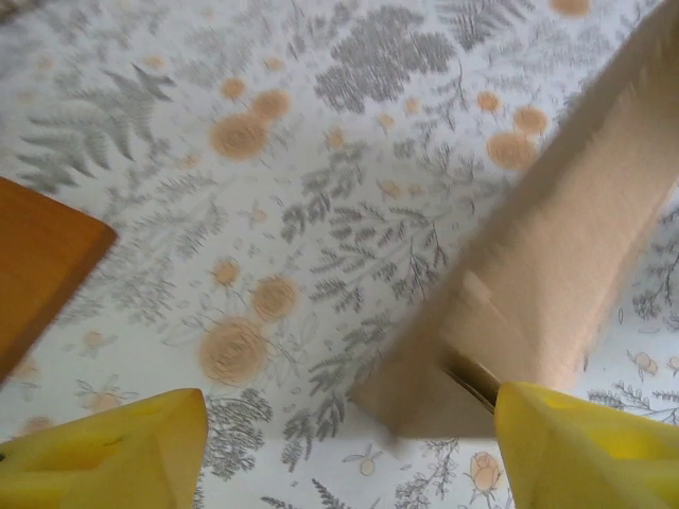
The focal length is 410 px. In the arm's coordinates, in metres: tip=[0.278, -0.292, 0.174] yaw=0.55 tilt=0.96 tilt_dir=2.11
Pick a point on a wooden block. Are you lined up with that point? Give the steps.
Wooden block: at (53, 244)
Spot straight below the gripper: (343, 451)
Error right in the image ~ -0.189 m
Error up in the image ~ 0.120 m
Image right, in the arm's axes = (cos(yaw), sin(yaw)) = (cos(0.55), sin(0.55)) = (0.853, 0.523)
Image up, in the arm's axes = (-sin(yaw), cos(yaw)) = (-0.523, 0.853)
Move = error right * image right + error up * image up = -0.189 * (0.853, 0.523) + 0.120 * (-0.523, 0.853) = (-0.224, 0.004) m
Target = tip + move = (0.278, -0.292) + (-0.224, 0.004) = (0.054, -0.288) m
Distance to move = sqrt((-0.224)**2 + 0.004**2) = 0.224 m
Lined up (within 0.02 m)? 0.224 >= 0.02, so no
